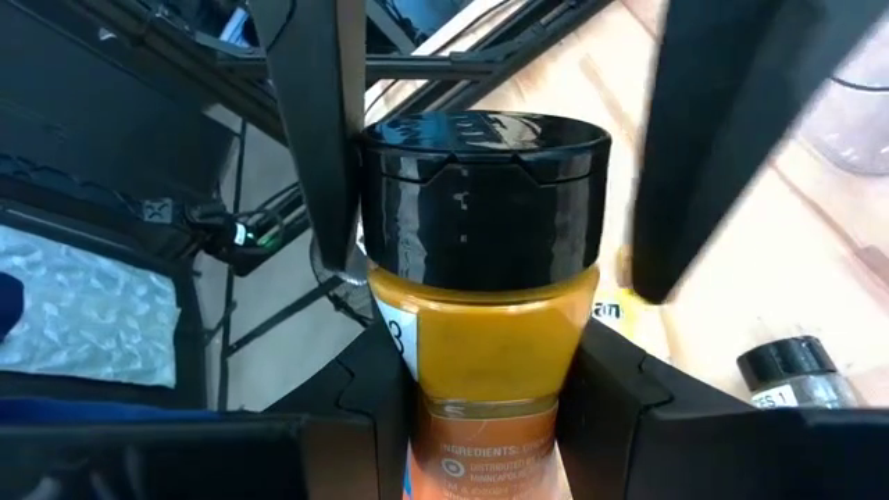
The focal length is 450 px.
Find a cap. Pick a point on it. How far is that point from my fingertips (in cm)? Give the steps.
Where the fingertips would meet: pixel (486, 325), depth ≈ 10.9 cm
Cap: pixel (795, 356), depth ≈ 24.6 cm
Forward = object depth − fingertip depth = 24.6 − 10.9 = 13.7 cm
Right of the fingertips ≈ 18.4 cm
Down from the fingertips ≈ 4.1 cm
Distance = √(forward² + right² + down²) = √(13.7² + 18.4² + 4.1²) = 23.3 cm
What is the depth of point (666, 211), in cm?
7.9
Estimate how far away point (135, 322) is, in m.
2.121
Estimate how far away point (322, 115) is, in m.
0.068
